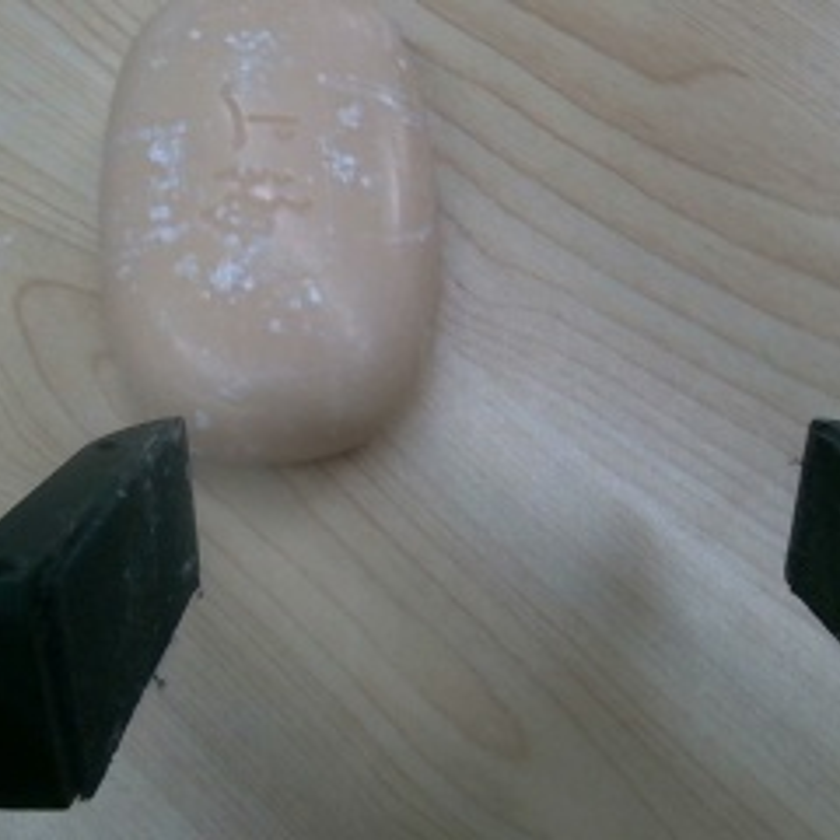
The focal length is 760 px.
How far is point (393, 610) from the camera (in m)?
0.132
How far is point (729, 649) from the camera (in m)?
0.131
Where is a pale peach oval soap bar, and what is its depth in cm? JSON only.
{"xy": [267, 197], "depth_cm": 12.1}
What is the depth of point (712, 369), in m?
0.142
